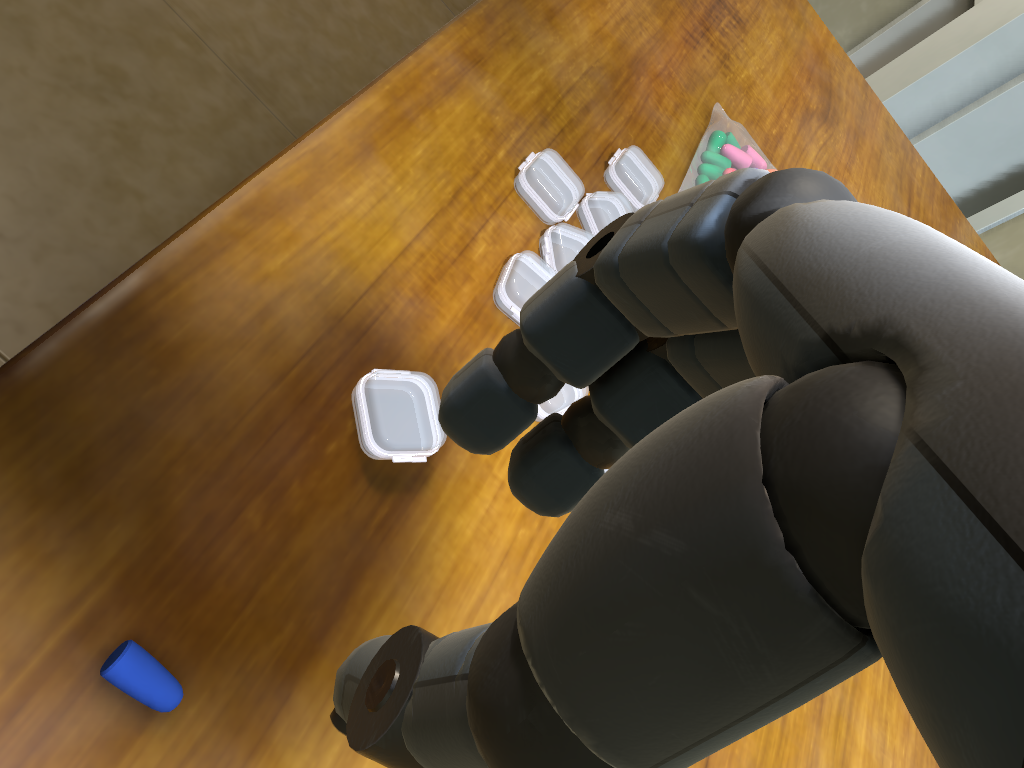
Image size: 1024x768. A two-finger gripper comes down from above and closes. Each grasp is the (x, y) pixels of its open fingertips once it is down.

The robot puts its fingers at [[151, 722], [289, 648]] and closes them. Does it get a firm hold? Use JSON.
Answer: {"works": false, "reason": "slips"}

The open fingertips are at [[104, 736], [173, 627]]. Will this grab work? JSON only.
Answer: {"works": true}

